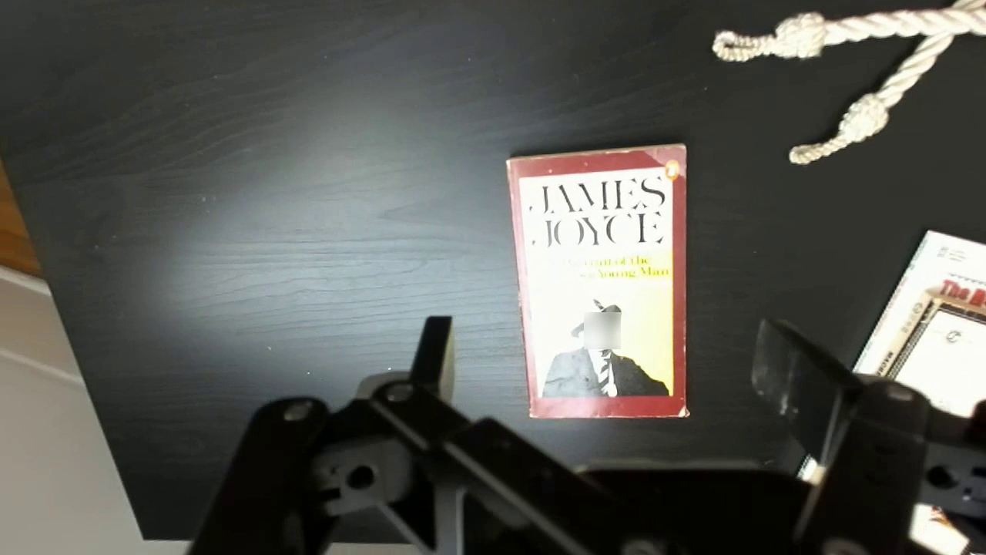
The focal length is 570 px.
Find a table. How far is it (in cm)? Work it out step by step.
Location: (269, 231)
Edge pixels: (45, 269), (900, 269)
Size in the image = 900 - 45 = 855 px
Real size ≈ 59.5 cm
Distance from the camera = focal length · real size / size in the image = 570 · 59.5 / 855 = 39.7 cm
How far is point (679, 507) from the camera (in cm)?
8.7
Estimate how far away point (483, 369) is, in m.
0.41
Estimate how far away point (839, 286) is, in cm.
35.4
